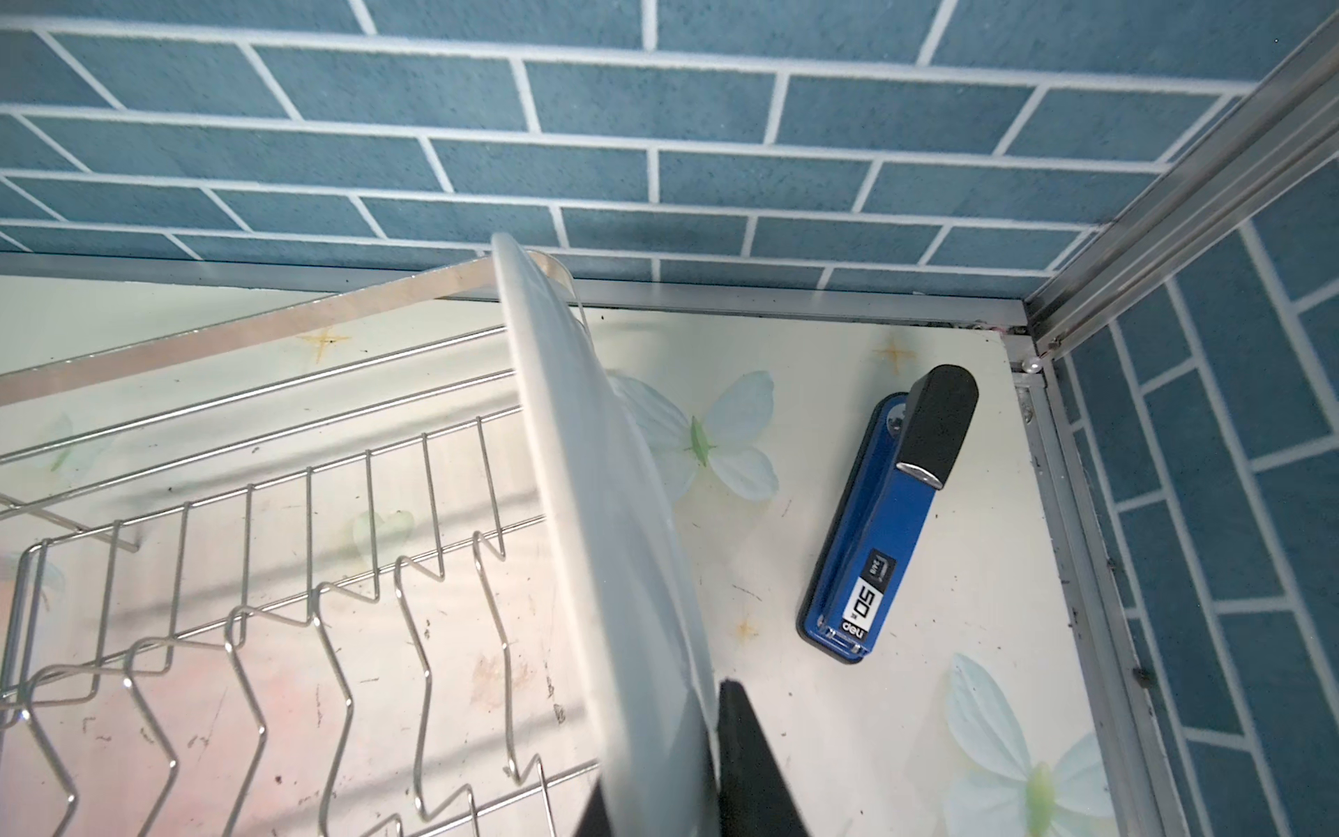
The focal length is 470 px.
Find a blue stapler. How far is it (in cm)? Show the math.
Pixel: (923, 420)
Opposite edges: (828, 653), (943, 365)
Apparent size = √((943 - 828)² + (653 - 365)²) = 310 px
Real size ≈ 15.3 cm
Depth = focal length × real size / apparent size = 470 × 15.3 / 310 = 23.2 cm
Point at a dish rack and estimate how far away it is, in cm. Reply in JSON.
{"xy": [267, 591], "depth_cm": 25.3}
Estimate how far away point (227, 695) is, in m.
0.236
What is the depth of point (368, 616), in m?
0.250
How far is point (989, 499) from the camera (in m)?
0.286
